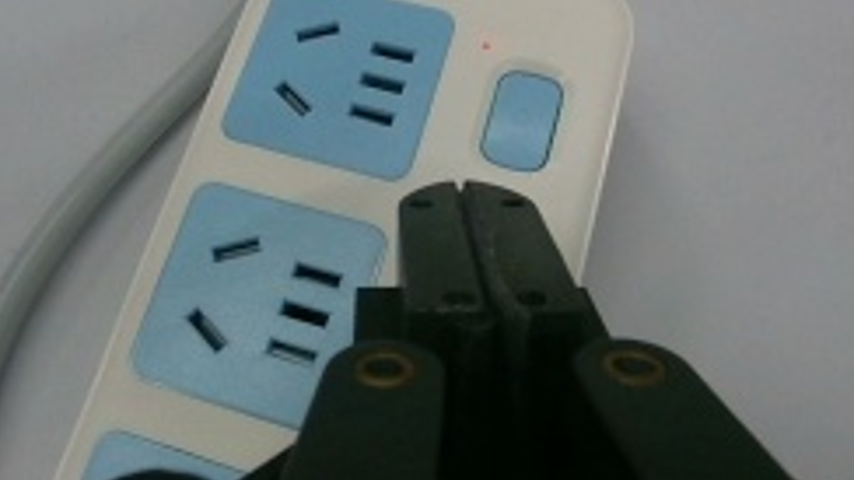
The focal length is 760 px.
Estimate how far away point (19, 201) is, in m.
0.163
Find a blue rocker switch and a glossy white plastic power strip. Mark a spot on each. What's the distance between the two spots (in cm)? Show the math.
Blue rocker switch: pixel (519, 120), depth ≈ 13.0 cm
Glossy white plastic power strip: pixel (428, 148), depth ≈ 12.9 cm
Gap in the image plane ≈ 1.6 cm
Depth gap = 13.0 - 12.9 = 0.1 cm
Straight-line distance = sqrt(gap in the image plane^2 + depth gap^2) = sqrt(1.6^2 + 0.1^2) = 1.6 cm
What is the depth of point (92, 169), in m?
0.159
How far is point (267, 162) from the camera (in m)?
0.130
